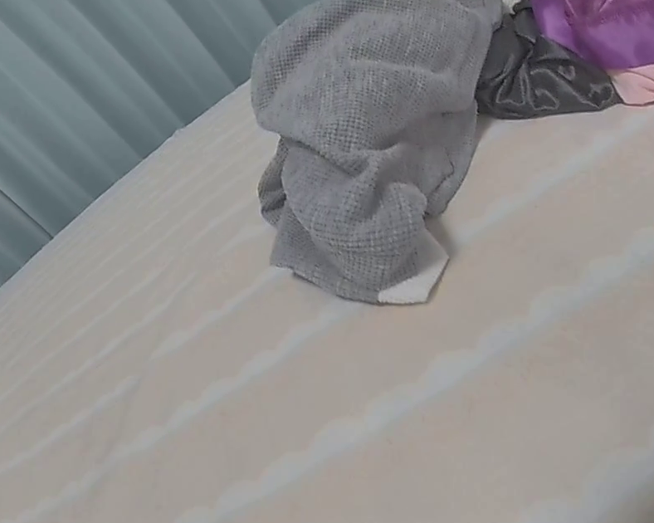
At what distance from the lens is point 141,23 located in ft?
3.841

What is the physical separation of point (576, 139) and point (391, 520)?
25.9cm

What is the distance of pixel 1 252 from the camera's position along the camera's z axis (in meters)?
1.289

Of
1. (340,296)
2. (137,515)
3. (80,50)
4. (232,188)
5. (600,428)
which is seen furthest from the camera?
(80,50)

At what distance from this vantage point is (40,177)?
1.240m

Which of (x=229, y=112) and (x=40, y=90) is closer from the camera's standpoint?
(x=229, y=112)

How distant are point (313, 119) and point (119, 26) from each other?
123.4cm

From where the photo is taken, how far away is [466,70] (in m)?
0.310

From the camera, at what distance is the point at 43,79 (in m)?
1.133

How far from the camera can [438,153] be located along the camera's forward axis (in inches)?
11.70

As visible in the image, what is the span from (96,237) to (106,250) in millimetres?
132

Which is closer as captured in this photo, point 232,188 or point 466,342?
point 466,342

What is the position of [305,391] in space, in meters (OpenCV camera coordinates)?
(-0.010, 0.065, 0.215)

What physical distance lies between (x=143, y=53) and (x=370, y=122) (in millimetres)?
1235

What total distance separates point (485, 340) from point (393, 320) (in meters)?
0.050

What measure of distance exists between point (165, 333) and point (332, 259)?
16.5 cm

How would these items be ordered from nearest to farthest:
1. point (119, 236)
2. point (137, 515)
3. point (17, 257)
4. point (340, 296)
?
1. point (137, 515)
2. point (340, 296)
3. point (119, 236)
4. point (17, 257)

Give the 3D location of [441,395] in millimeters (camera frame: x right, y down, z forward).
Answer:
(50, 54, 180)

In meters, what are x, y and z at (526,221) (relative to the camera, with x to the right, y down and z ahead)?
(0.108, -0.025, 0.242)

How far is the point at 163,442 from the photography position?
23.1cm

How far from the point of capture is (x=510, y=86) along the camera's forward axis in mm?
320

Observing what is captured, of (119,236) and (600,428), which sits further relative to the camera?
(119,236)

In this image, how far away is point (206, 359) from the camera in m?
0.274
